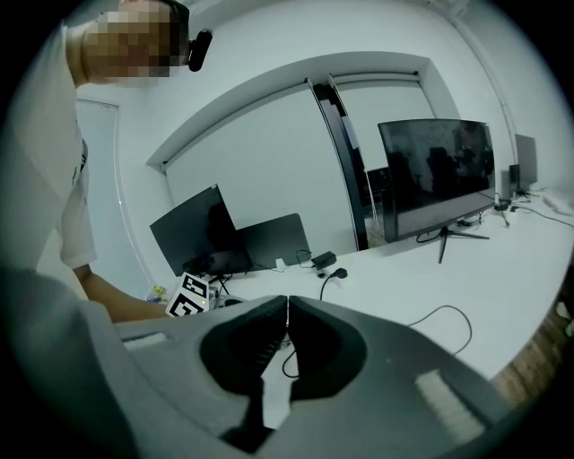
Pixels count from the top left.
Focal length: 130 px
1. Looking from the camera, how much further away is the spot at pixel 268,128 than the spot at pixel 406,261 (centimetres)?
28.9 cm
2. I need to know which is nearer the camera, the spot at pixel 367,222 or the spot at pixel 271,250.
the spot at pixel 271,250
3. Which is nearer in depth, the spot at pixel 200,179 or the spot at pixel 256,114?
the spot at pixel 256,114
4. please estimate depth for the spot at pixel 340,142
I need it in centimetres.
67.8 cm
